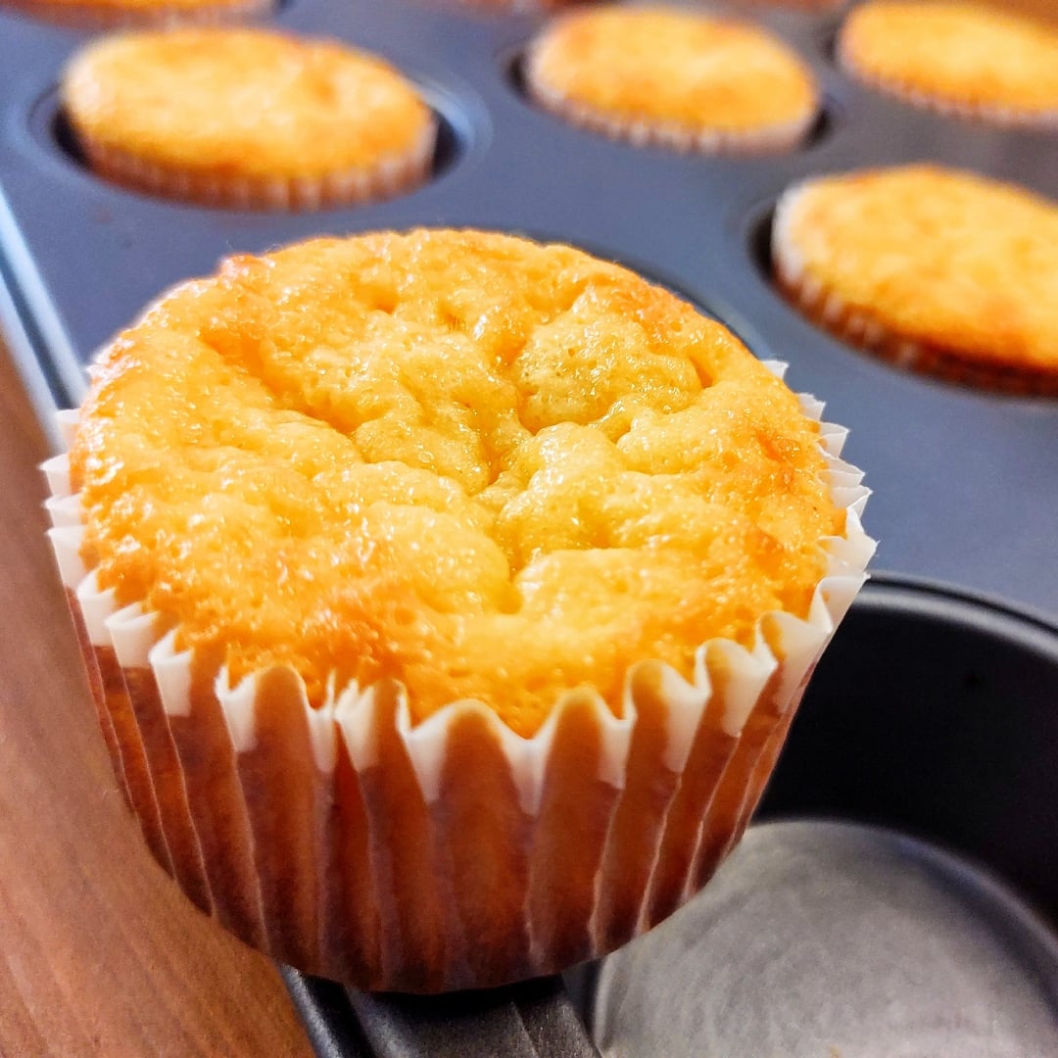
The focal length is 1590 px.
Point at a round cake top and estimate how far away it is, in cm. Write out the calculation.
Location: (447, 474)
Opposite edges: (76, 442), (843, 511)
Size in the image = √((843 − 76)² + (511 − 442)²) = 770 px
Physical size ≈ 6.9 cm
Depth = focal length × physical size / size in the image = 1590 × 6.9 / 770 = 14.2 cm
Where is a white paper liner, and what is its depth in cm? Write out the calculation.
Location: (408, 807)
Opposite edges: (142, 814), (770, 763)
Size in the image = √((770 − 142)² + (814 − 763)²) = 630 px
Physical size ≈ 5.3 cm
Depth = focal length × physical size / size in the image = 1590 × 5.3 / 630 = 13.4 cm
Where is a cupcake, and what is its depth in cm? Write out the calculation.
Location: (447, 599)
Opposite edges: (53, 536), (815, 656)
Size in the image = √((815 − 53)² + (656 − 536)²) = 771 px
Physical size ≈ 6.6 cm
Depth = focal length × physical size / size in the image = 1590 × 6.6 / 771 = 13.6 cm
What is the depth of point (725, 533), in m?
0.136
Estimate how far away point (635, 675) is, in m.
0.126
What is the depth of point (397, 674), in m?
0.125
